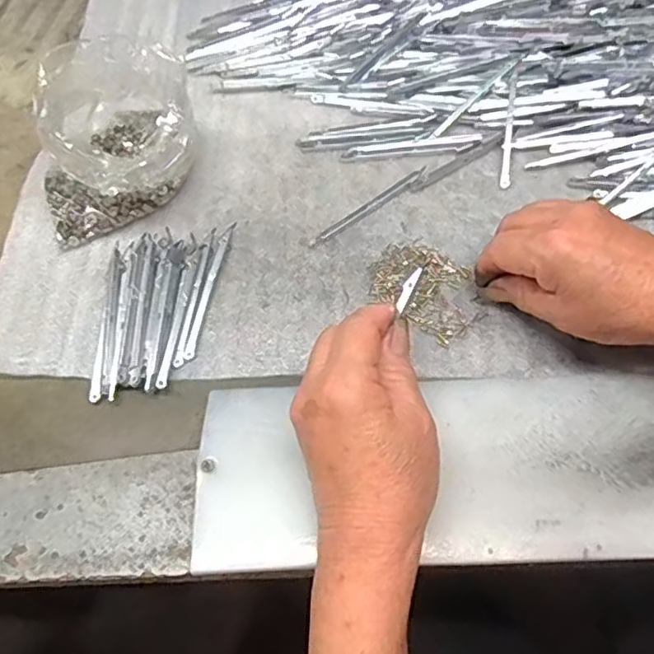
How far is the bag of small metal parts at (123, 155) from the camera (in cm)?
38.8
